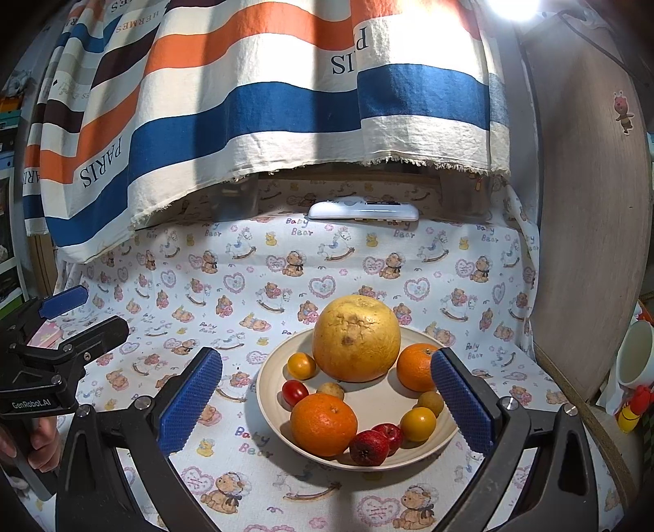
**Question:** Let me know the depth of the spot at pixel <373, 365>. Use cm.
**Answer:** 20.6 centimeters, roughly.

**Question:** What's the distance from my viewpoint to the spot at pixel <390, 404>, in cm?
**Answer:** The camera is 20.0 centimeters from the spot at pixel <390, 404>.

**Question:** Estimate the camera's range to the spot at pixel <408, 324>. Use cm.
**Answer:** Looks like 33.4 centimeters.

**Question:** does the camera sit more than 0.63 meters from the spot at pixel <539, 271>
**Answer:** No.

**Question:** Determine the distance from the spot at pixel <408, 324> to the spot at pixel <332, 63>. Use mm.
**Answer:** Around 398 millimeters, point to point.

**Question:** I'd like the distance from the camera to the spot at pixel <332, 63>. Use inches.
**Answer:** About 10.6 inches from the camera.

